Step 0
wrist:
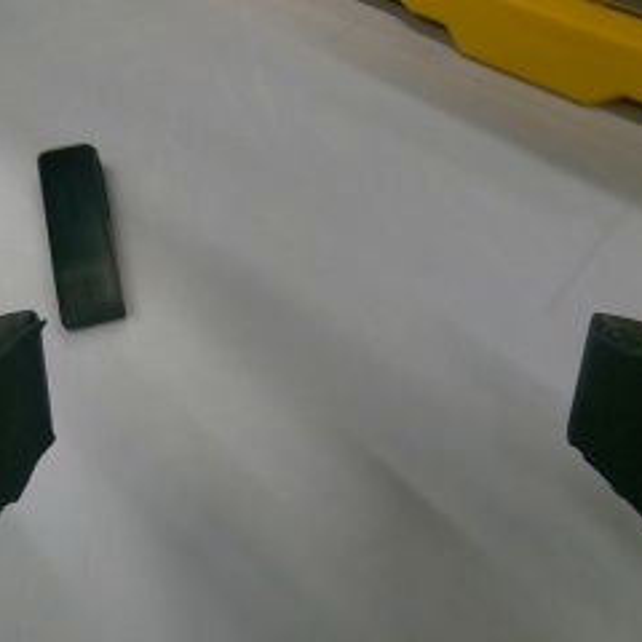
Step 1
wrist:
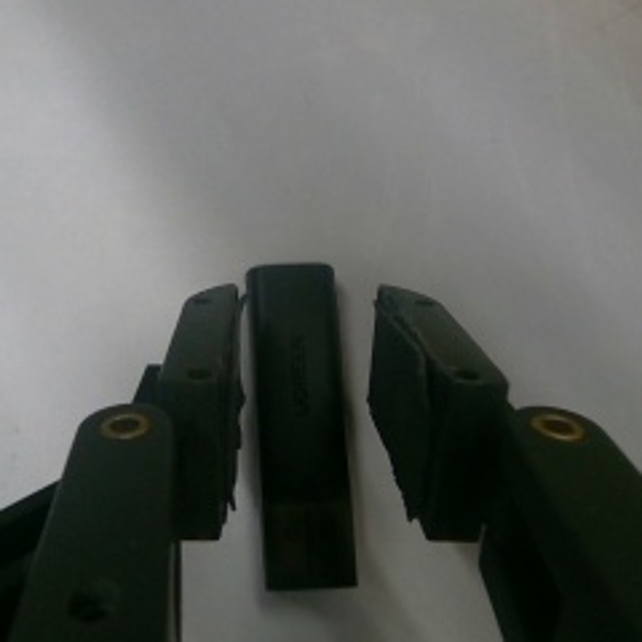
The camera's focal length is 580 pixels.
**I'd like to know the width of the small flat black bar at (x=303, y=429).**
The small flat black bar at (x=303, y=429) is roughly 0.6 inches across.

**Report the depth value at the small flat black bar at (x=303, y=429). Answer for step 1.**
Measured from the camera, the small flat black bar at (x=303, y=429) is 4.2 inches away.

